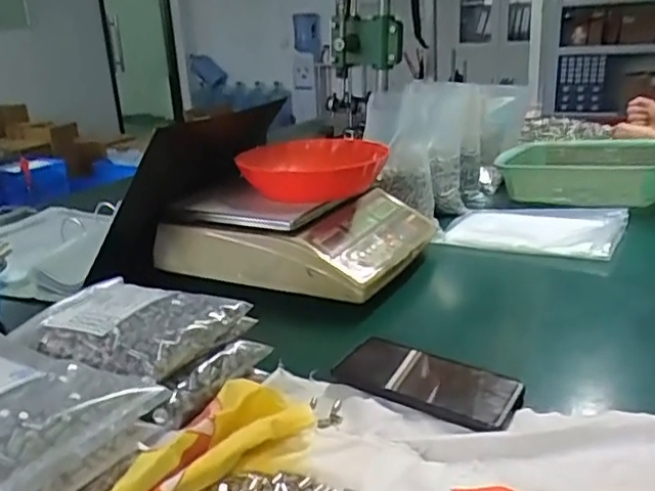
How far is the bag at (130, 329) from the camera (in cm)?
53.9
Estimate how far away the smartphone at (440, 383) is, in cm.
56.3
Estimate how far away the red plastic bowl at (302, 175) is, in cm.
88.3
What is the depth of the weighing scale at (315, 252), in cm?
89.1
